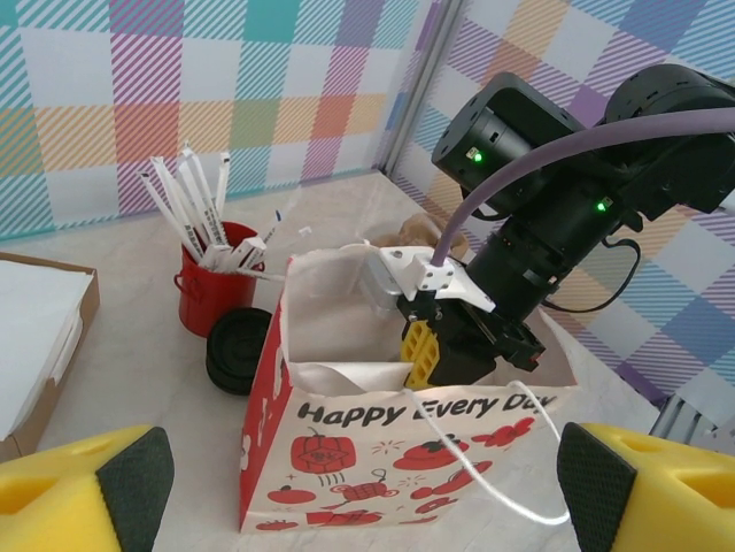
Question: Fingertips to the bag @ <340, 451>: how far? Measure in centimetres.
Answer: That's about 23.5 cm.

